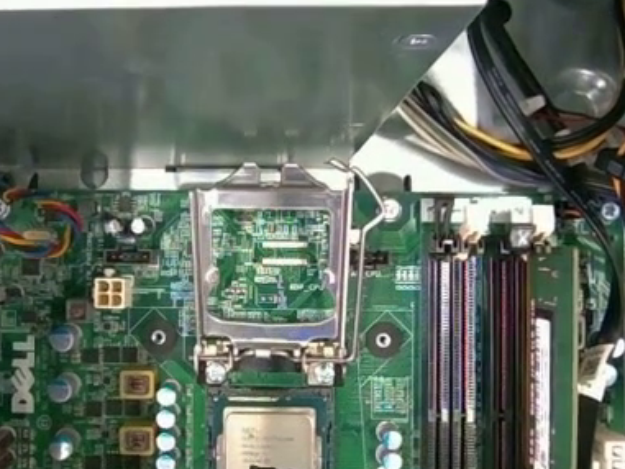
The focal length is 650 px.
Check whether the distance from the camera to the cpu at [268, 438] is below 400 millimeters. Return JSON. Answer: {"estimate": true}
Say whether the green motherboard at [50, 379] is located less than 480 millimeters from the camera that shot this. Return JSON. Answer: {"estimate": true}
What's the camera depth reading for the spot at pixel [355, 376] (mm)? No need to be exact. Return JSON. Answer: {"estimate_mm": 220}
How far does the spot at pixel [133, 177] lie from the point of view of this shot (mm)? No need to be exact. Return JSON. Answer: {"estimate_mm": 224}
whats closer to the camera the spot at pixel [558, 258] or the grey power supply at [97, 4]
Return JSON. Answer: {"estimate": "grey power supply at [97, 4]"}
